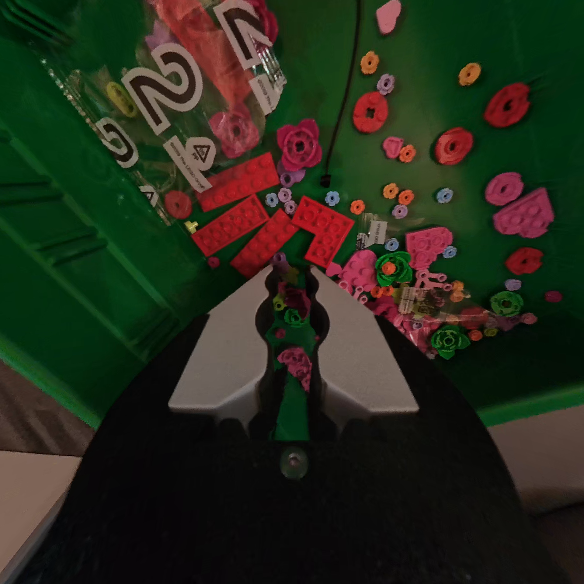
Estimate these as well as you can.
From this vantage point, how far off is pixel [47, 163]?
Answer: 9.9 cm
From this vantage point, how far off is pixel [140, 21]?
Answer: 10.6 cm
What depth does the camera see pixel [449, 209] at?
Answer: 13.3 cm
